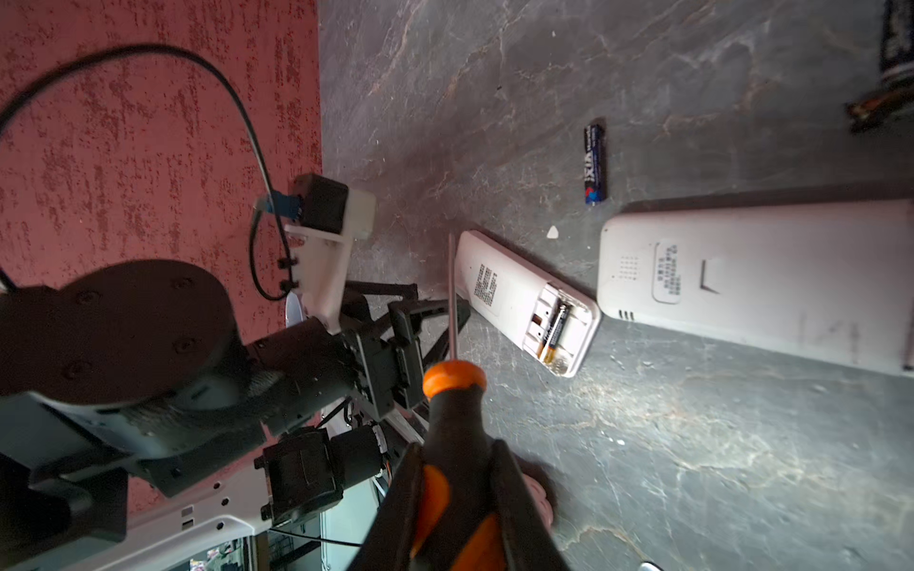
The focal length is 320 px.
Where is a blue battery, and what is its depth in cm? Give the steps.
Location: (595, 193)
Opposite edges: (592, 124), (595, 203)
Apparent span = √((595 − 592)² + (203 − 124)²) = 79 px
Real span ≈ 4.5 cm
Depth = focal length × real span ÷ apparent span = 320 × 4.5 ÷ 79 = 18.2 cm
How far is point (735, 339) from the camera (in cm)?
13.7
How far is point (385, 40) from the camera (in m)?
0.385
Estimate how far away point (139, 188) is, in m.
0.498
